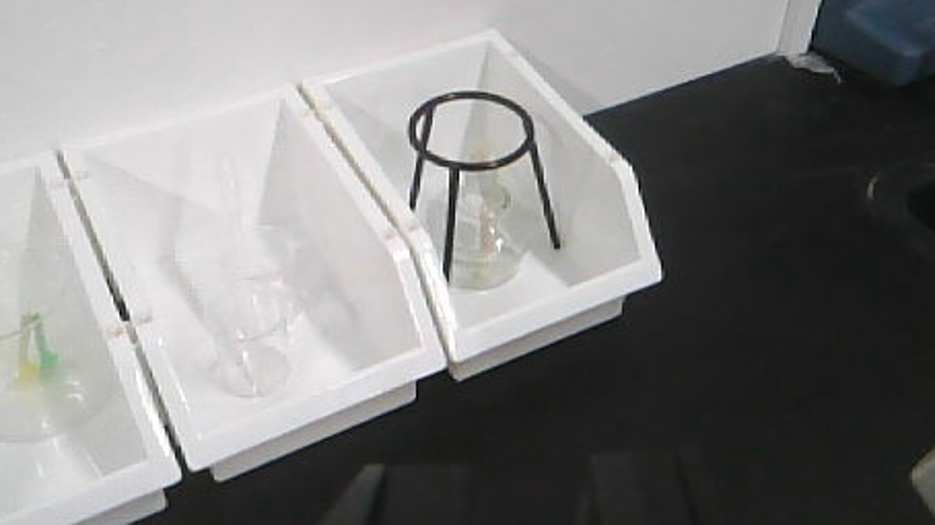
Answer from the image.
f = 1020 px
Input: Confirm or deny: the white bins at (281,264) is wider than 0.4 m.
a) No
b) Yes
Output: a) No
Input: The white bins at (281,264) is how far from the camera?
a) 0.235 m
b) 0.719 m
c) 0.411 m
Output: b) 0.719 m
